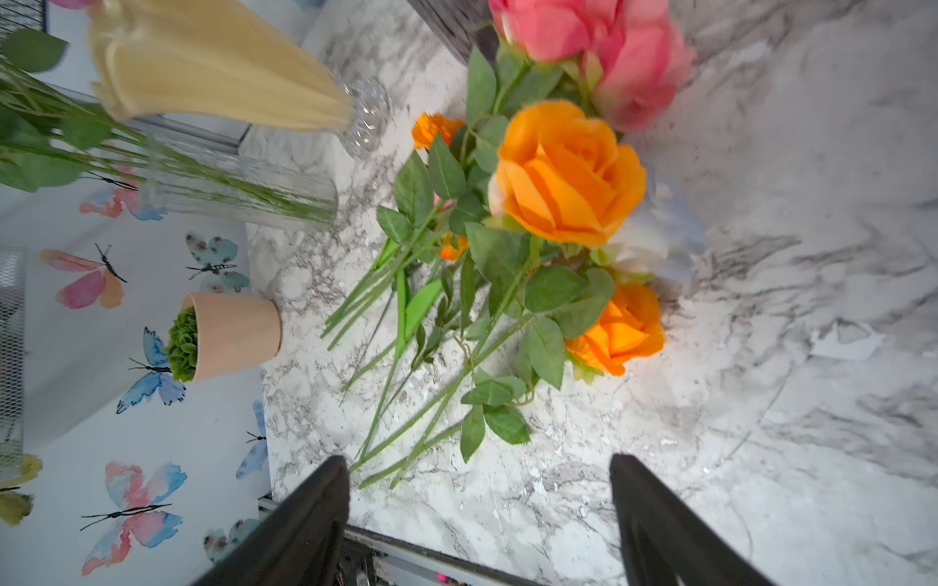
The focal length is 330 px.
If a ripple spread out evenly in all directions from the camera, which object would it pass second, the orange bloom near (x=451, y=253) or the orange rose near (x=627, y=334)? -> the orange bloom
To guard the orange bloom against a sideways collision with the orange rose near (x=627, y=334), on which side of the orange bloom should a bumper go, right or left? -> right
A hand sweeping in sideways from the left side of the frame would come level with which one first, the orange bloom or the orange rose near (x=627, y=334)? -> the orange bloom
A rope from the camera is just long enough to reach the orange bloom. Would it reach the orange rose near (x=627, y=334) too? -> yes
